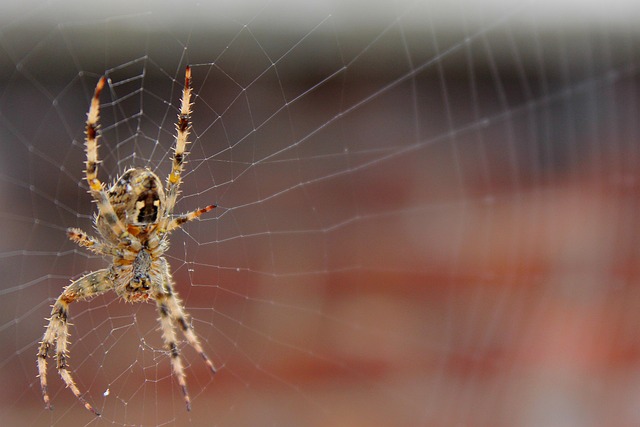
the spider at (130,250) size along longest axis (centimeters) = 3.5
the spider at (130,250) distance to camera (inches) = 3.4
